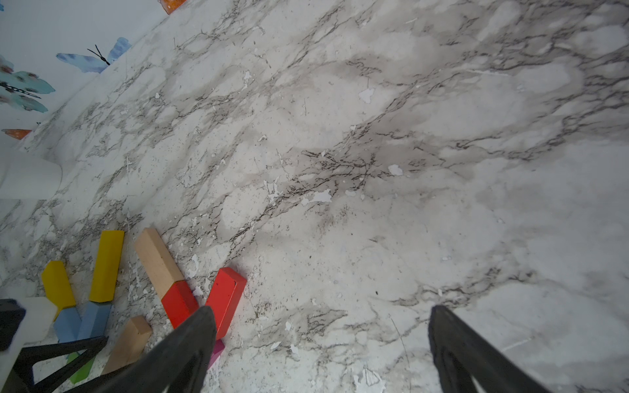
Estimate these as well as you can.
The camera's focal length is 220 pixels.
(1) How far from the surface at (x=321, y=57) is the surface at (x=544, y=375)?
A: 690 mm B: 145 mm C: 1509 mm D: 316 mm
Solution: D: 316 mm
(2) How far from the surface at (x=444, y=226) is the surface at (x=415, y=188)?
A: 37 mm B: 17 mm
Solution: A: 37 mm
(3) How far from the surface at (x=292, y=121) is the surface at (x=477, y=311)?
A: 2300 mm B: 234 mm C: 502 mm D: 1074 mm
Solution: B: 234 mm
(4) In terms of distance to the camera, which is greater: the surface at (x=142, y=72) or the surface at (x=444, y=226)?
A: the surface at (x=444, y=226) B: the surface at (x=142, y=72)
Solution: B: the surface at (x=142, y=72)
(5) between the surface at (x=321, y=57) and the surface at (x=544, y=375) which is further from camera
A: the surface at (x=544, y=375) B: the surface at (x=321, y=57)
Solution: B: the surface at (x=321, y=57)
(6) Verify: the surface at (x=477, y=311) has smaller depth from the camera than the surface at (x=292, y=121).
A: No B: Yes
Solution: B: Yes
